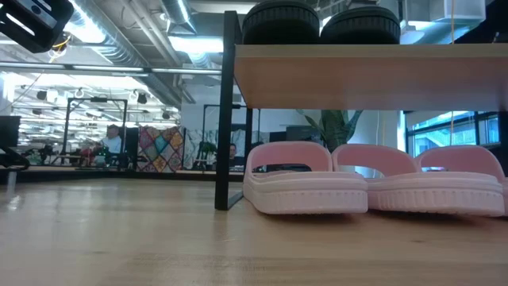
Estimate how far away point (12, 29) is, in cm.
19.0
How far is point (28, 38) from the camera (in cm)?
19.7
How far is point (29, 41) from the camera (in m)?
0.200
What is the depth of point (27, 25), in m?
0.210
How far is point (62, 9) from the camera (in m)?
0.225
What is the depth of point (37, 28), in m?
0.217
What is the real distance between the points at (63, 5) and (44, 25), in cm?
2.4
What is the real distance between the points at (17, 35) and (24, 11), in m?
0.028
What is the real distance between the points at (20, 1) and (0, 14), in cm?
2.3
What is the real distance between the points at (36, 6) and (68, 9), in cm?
2.2
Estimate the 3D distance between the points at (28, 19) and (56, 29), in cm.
2.2
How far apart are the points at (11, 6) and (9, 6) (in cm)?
0.1
